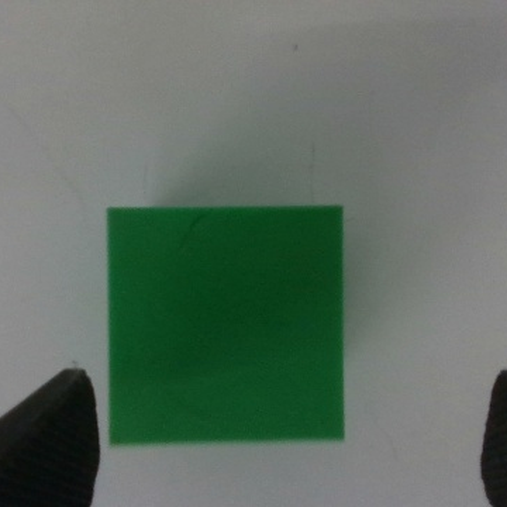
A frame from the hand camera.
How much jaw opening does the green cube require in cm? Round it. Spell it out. Five centimetres.
